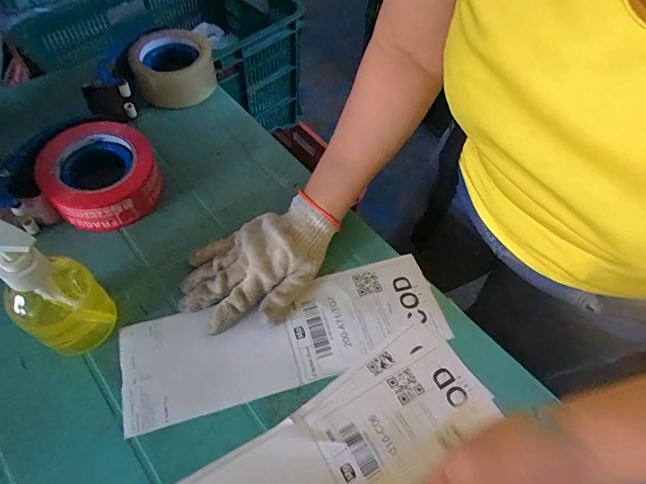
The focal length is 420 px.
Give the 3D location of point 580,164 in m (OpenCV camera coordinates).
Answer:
(0.141, -0.042, 0.229)

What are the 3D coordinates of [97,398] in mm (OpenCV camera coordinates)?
(-194, 135, 361)

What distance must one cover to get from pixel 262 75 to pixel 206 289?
0.665 metres

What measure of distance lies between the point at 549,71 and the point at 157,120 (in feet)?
1.540

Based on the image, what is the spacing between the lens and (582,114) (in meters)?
0.214

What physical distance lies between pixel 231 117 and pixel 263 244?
23.8cm

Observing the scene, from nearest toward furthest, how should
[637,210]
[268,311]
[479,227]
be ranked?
[637,210] < [268,311] < [479,227]

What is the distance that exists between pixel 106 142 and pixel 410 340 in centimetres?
38.3

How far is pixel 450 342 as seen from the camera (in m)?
0.402

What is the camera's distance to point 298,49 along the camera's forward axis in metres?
0.965

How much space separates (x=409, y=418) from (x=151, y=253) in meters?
0.303

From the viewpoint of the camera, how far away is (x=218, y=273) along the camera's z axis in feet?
1.344

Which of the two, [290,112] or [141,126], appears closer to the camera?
[141,126]

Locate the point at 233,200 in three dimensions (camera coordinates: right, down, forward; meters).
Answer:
(-0.106, -0.049, 0.495)

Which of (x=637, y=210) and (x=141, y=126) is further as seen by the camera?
(x=141, y=126)

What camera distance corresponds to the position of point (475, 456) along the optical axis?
0.237 m

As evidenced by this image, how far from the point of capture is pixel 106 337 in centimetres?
38.7

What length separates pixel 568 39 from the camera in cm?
20.5

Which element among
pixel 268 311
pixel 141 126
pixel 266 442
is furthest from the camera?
pixel 141 126

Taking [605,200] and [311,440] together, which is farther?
[311,440]

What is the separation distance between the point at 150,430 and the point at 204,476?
0.061 metres

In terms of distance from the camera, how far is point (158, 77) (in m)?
0.527

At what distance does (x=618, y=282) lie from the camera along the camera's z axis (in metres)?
0.363
